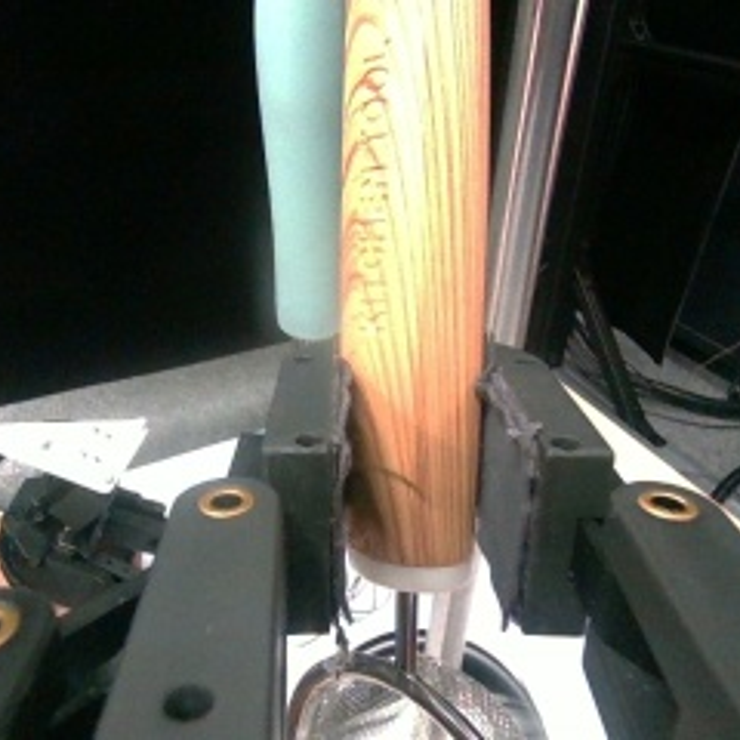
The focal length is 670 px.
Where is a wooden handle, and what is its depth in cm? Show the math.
Location: (417, 38)
Edge pixels: (344, 282), (483, 284)
Size in the image = √((483 − 344)² + (284 − 282)²) = 139 px
True size ≈ 2.1 cm
Depth = focal length × true size ÷ size in the image = 670 × 2.1 ÷ 139 = 10.1 cm
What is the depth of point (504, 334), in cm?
20.3
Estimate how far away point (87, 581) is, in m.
0.346
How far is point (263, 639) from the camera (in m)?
0.053
